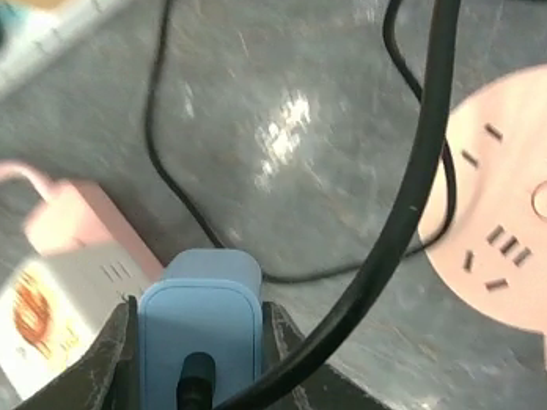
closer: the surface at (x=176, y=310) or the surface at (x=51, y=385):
The surface at (x=51, y=385)
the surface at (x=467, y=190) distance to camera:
0.248 metres
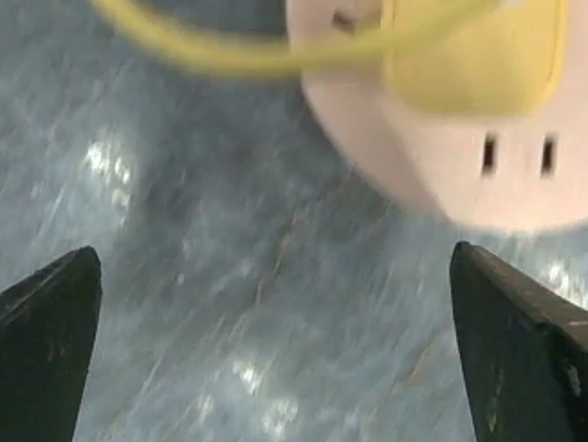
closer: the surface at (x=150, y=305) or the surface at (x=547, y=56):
The surface at (x=547, y=56)
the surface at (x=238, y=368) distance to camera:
0.193 metres
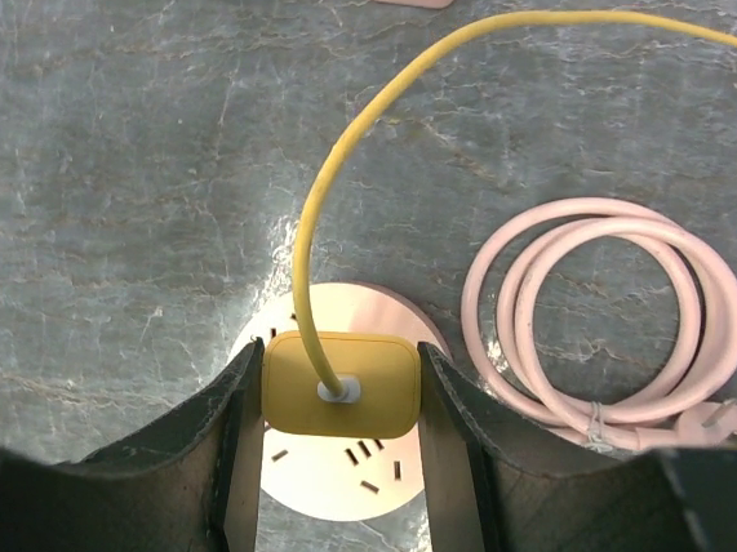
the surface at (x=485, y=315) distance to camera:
0.228 metres
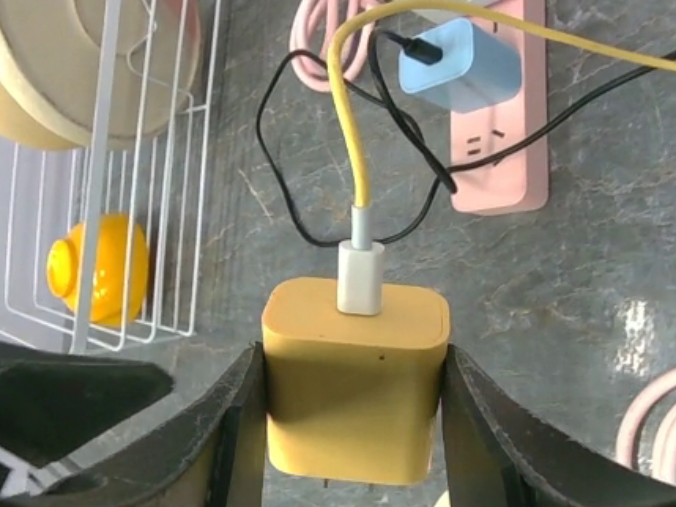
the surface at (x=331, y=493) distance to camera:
0.404 metres
